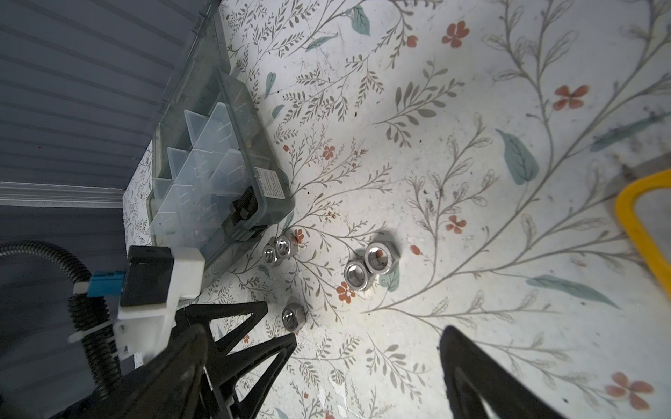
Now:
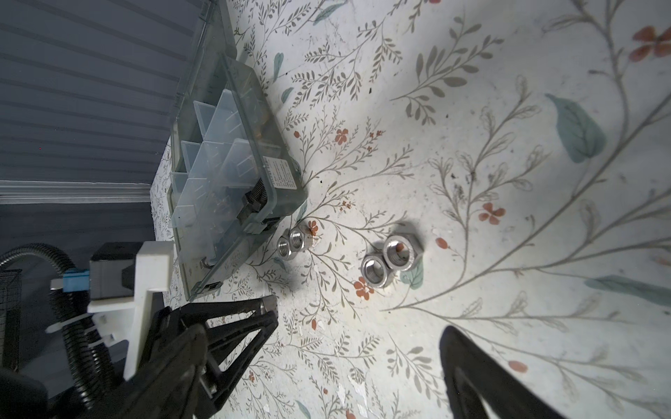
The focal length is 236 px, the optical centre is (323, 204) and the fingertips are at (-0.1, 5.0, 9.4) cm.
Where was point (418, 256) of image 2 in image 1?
[395, 262]
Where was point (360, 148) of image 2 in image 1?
[345, 164]
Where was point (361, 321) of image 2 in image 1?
[342, 323]
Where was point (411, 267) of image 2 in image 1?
[389, 271]
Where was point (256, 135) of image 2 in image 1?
[247, 146]
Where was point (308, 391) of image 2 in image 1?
[289, 398]
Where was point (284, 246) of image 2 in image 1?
[270, 253]
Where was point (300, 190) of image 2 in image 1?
[288, 199]
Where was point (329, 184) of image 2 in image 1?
[316, 195]
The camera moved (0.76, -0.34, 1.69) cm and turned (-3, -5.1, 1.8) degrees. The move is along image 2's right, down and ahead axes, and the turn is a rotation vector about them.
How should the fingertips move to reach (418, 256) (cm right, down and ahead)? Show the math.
Match in image 1: (395, 262)
Lens distortion: small
With the camera's turn undone = (395, 262) rotated by (3, 5.1, -1.8) degrees = (419, 248)
Disparity in y = 248 - 256 = -8 px, too small to triangulate
Depth by eye ≈ 15.9 cm
Right of the camera ≈ 6.4 cm
Down from the camera ≈ 3.3 cm
Offset = (right, down, depth) - fingertips = (6.4, 3.3, 15.9) - (-0.1, 5.0, 9.4) = (6.5, -1.7, 6.5) cm
If I closed now, would that point be between the fingertips? no
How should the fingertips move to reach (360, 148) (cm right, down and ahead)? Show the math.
Match in image 1: (345, 164)
Lens distortion: small
With the camera's turn undone = (345, 164) rotated by (3, 5.1, -1.8) degrees = (365, 150)
Disparity in x = 365 - 360 = 5 px, too small to triangulate
Depth by eye ≈ 19.9 cm
Right of the camera ≈ 3.1 cm
Down from the camera ≈ -4.4 cm
Offset = (right, down, depth) - fingertips = (3.1, -4.4, 19.9) - (-0.1, 5.0, 9.4) = (3.2, -9.4, 10.5) cm
If I closed now, would that point be between the fingertips? no
